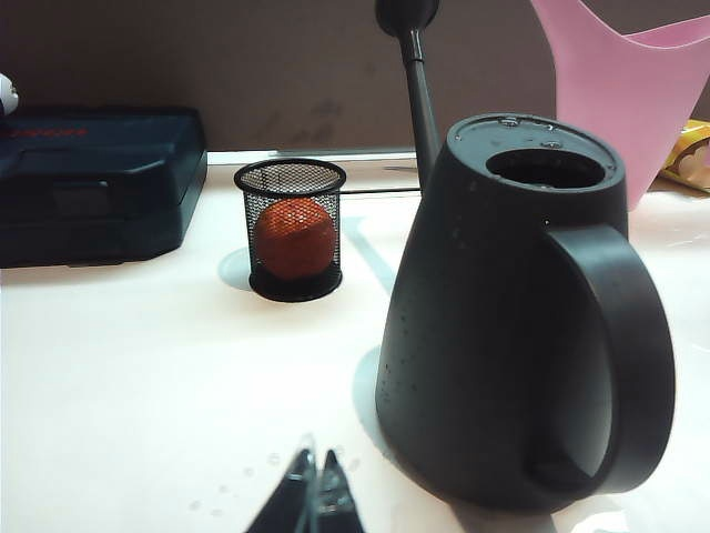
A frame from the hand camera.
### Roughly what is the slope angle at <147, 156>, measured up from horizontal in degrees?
2

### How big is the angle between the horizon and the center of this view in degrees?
30

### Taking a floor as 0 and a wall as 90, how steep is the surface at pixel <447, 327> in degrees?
81

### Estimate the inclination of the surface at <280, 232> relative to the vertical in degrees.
6

